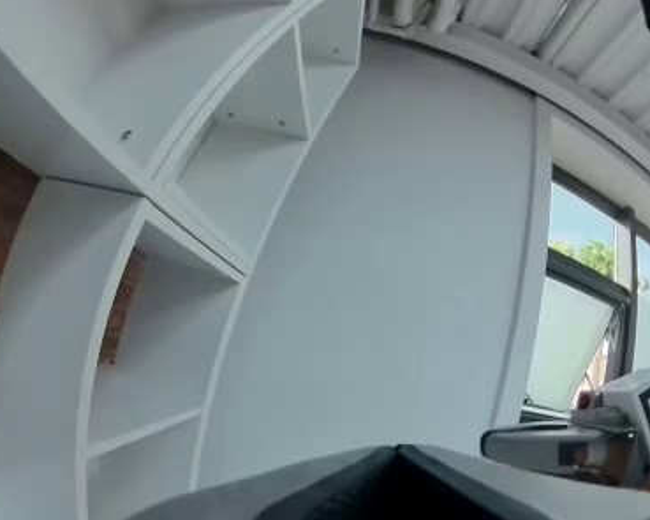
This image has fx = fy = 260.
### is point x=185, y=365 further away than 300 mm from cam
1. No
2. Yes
2

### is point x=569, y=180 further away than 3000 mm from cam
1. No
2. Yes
1

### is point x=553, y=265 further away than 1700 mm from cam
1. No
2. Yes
1

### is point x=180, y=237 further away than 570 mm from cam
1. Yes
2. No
2

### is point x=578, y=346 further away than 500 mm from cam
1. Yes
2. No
1

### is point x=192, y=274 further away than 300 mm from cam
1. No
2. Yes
2

